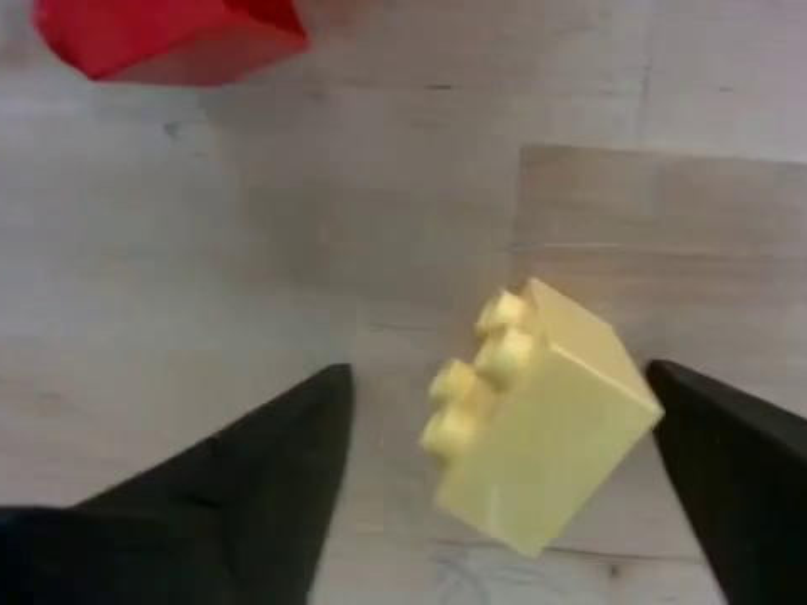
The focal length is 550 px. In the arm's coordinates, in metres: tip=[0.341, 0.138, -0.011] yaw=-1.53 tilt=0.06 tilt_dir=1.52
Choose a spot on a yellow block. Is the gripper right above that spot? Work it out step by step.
Yellow block: pixel (535, 419)
Spot straight below the gripper: (515, 391)
Error right in the image ≈ 0.001 m
Error up in the image ≈ 0.015 m (as if seen from straight overhead; perspective puts the point's pixel below the landing spot)
Image right, in the arm's axes = (cos(yaw), sin(yaw)) = (cos(-1.53), sin(-1.53)) = (0.041, -0.999)
Image up, in the arm's axes = (-sin(yaw), cos(yaw)) = (0.999, 0.041)
Move = error right × image right + error up × image up = 0.001 × (0.041, -0.999) + 0.015 × (0.999, 0.041) = (0.015, 0.000) m
Goal = tip + move = (0.341, 0.138) + (0.015, 0.000) = (0.356, 0.138) m
Length of the move = √(0.015² + 0.000²) = 0.015 m
Lined up (within 0.02 m)? 0.015 < 0.02, so yes
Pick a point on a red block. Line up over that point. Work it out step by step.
Red block: pixel (170, 39)
Spot straight below the gripper: (515, 391)
Error right in the image ≈ -0.041 m
Error up in the image ≈ 0.061 m
Image right, in the arm's axes = (cos(yaw), sin(yaw)) = (cos(-1.53), sin(-1.53)) = (0.041, -0.999)
Image up, in the arm's axes = (-sin(yaw), cos(yaw)) = (0.999, 0.041)
Move = error right × image right + error up × image up = -0.041 × (0.041, -0.999) + 0.061 × (0.999, 0.041) = (0.059, 0.043) m
Goal = tip + move = (0.341, 0.138) + (0.059, 0.043) = (0.400, 0.181) m
Length of the move = √(0.059² + 0.043²) = 0.073 m
Lined up before moving (within 0.02 m)? 0.073 ≥ 0.02, so no
